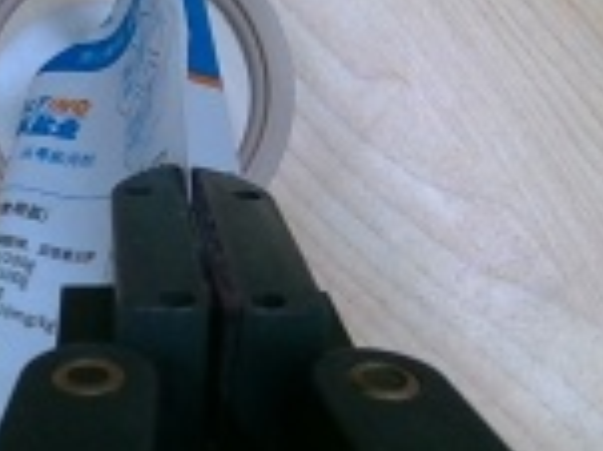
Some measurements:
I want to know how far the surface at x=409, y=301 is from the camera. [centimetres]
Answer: 30.8 centimeters
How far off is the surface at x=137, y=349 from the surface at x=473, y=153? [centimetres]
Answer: 24.7 centimeters
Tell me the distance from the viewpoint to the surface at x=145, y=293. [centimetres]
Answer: 8.2 centimeters
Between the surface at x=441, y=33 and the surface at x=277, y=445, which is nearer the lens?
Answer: the surface at x=277, y=445
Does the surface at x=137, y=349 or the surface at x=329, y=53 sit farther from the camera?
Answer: the surface at x=329, y=53
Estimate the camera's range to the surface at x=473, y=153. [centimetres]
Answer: 31.5 centimeters
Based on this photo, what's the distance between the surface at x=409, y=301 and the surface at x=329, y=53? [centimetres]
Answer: 8.8 centimeters
